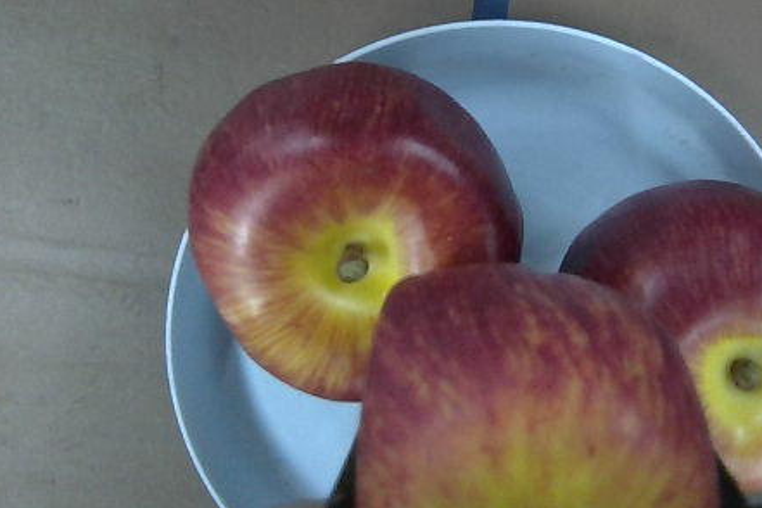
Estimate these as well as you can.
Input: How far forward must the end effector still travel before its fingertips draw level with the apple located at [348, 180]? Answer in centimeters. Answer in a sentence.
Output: To be level with the apple located at [348, 180], the gripper must still advance 1.1 cm.
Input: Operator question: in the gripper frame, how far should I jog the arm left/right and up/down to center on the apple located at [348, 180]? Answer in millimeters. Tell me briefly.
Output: Shift 36 mm to the left and 53 mm up.
